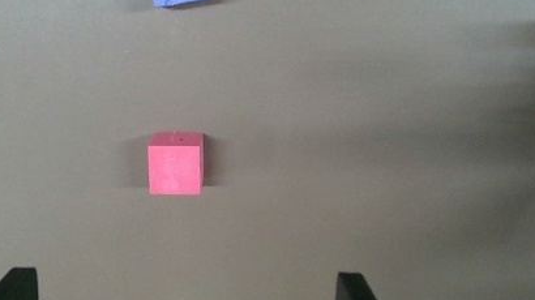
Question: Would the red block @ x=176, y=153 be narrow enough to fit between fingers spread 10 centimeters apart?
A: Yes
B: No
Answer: A

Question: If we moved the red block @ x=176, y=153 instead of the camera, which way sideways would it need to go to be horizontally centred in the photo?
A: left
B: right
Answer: B

